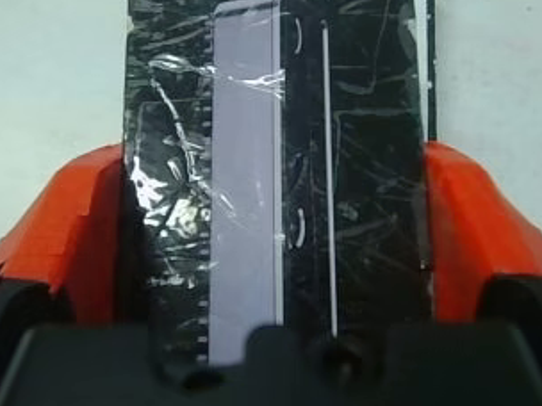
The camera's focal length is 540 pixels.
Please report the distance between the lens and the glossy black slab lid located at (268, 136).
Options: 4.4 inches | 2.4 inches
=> 4.4 inches
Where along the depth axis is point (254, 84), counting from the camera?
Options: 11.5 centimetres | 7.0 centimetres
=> 11.5 centimetres
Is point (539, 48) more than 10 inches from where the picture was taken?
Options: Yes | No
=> No
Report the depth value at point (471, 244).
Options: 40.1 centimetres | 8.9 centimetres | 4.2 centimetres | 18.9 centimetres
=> 8.9 centimetres
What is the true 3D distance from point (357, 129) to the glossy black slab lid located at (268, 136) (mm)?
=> 18 millimetres.
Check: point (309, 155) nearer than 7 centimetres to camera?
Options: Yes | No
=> No
